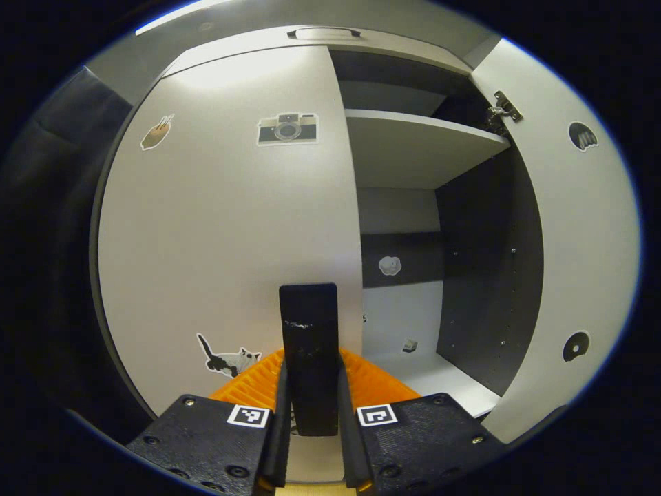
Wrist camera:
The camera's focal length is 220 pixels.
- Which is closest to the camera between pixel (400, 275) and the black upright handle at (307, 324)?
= black upright handle at (307, 324)
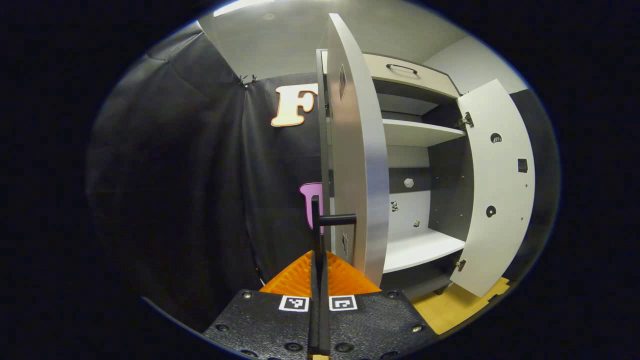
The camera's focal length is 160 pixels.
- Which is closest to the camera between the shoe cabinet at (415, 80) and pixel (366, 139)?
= pixel (366, 139)
